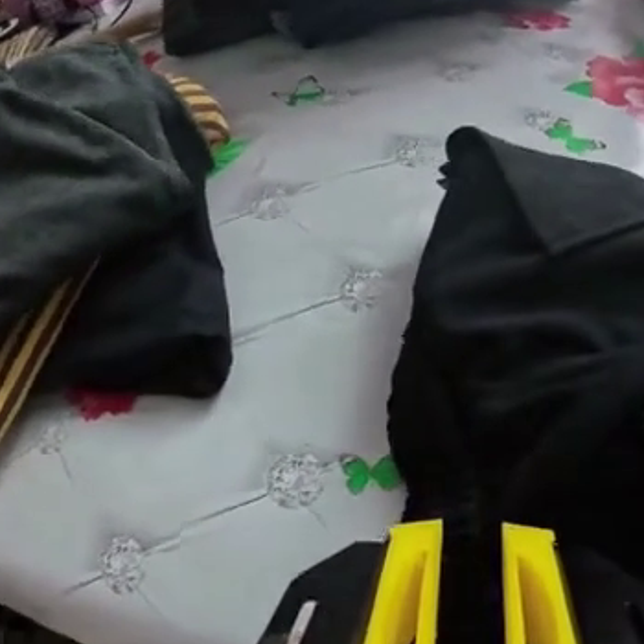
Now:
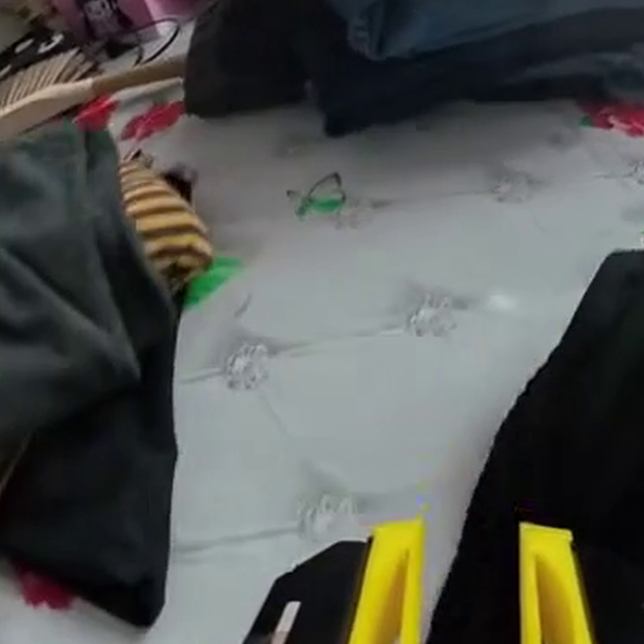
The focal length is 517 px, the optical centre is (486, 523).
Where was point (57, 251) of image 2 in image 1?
[122, 112]
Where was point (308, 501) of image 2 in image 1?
[345, 278]
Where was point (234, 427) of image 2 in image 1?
[271, 243]
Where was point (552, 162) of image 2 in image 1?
[485, 52]
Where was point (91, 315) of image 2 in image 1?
[155, 155]
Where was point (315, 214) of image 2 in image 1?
[302, 103]
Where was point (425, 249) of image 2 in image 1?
[400, 114]
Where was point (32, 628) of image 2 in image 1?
[95, 436]
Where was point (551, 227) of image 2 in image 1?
[494, 92]
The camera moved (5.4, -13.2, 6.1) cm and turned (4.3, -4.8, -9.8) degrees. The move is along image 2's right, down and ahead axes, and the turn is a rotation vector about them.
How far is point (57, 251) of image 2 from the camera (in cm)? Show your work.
Same point in image 1: (122, 112)
Lens distortion: too large to triangulate
Depth ~ 18.3 cm
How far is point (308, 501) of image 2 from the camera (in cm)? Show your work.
Same point in image 1: (345, 278)
Lens distortion: too large to triangulate
Depth ~ 25.7 cm
